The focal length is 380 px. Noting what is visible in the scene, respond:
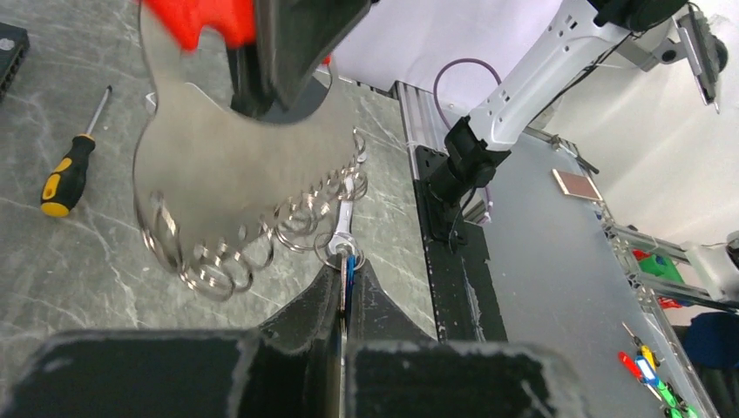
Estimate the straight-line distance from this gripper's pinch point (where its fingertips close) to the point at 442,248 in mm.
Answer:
448

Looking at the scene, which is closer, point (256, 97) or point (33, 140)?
point (256, 97)

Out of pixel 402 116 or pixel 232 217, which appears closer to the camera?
pixel 232 217

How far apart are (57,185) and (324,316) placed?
1.309ft

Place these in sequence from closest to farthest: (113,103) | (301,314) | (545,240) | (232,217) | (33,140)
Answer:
(301,314) → (232,217) → (33,140) → (113,103) → (545,240)

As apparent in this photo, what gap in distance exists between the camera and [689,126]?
1306 millimetres

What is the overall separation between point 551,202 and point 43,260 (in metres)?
0.836

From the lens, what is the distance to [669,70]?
1084 mm

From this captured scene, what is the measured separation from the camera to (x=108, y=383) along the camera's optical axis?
31 mm

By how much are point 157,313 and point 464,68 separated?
710 millimetres

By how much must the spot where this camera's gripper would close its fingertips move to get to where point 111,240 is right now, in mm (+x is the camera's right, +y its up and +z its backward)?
(-253, -12, -227)

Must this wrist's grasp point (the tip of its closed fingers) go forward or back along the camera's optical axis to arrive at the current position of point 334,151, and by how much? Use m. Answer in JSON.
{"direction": "forward", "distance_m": 0.031}

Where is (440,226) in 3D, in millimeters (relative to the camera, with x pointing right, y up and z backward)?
(113, -24, -593)

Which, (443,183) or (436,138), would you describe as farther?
(436,138)

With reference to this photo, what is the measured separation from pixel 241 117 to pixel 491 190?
0.673m

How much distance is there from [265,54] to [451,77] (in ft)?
2.458

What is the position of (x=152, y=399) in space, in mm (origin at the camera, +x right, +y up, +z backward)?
(-17, -15, -30)

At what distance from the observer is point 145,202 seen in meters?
0.089

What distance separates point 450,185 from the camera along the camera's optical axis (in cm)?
59.5

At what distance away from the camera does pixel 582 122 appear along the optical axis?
1224mm

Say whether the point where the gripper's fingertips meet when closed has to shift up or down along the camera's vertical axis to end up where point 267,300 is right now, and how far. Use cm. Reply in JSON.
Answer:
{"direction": "down", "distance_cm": 8.0}

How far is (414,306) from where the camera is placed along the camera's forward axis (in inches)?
19.65

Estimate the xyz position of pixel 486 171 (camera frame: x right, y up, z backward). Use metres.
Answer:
(0.168, 0.056, -0.534)

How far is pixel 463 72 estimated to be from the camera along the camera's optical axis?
0.792m

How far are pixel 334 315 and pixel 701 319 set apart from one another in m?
1.145

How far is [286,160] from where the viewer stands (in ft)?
0.463

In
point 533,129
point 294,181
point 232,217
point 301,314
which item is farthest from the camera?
point 533,129
